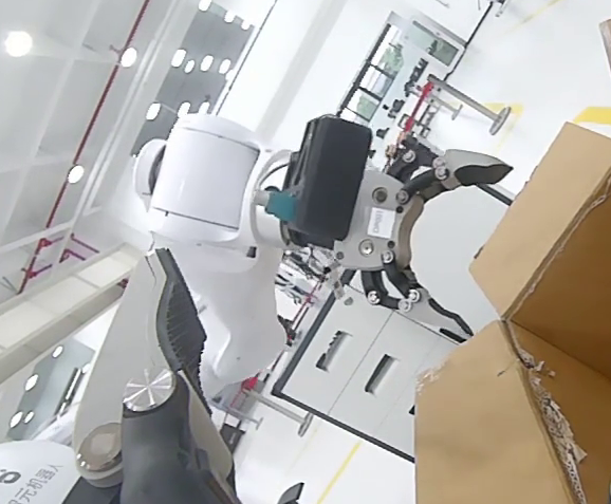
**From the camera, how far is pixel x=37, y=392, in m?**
5.609

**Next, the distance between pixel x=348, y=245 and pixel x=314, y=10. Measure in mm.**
4897

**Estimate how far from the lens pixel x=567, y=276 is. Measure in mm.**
492

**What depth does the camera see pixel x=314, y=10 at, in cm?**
471.8

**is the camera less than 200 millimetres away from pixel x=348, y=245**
nope

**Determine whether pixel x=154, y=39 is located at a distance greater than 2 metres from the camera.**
yep

